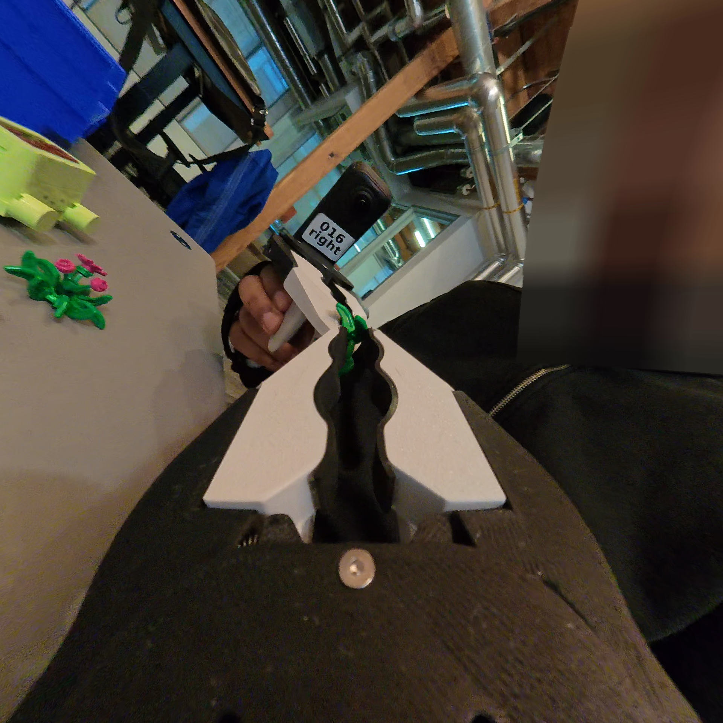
lens-to-spot at pixel [68, 510] distance ... 10.2 cm
distance between the spot at pixel [68, 510] and the spot at pixel [100, 418] ... 4.6 cm
far object the spot at pixel [100, 418] vs the spot at pixel [54, 457] ... the spot at pixel [100, 418]
the spot at pixel [90, 238] to the spot at pixel [54, 457] dist ... 21.3 cm
the spot at pixel [180, 395] distance to camera ... 19.6 cm
the spot at pixel [180, 395] distance from the spot at pixel [29, 113] ... 28.6 cm
the spot at pixel [275, 275] z-depth ... 22.7 cm
